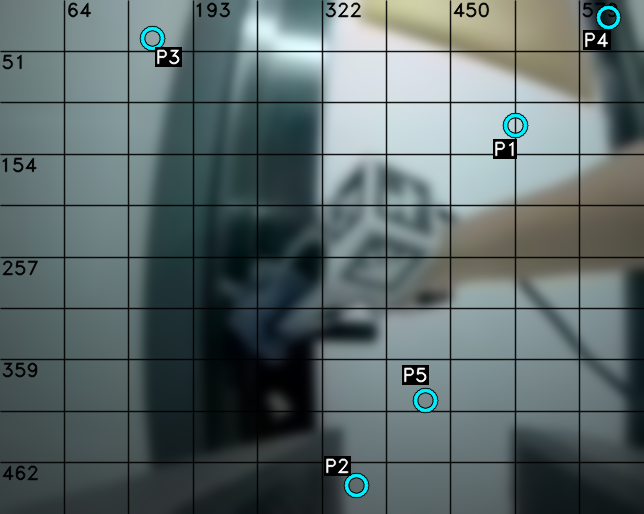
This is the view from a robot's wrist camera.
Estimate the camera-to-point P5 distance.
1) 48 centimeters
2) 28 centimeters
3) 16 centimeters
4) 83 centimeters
1
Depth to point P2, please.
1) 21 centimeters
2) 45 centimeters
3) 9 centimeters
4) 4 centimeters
2
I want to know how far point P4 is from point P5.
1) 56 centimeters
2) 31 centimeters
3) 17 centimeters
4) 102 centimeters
4
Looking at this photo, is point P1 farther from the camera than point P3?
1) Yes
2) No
1
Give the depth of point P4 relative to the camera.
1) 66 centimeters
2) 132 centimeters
1
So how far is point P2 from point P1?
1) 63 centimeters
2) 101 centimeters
1
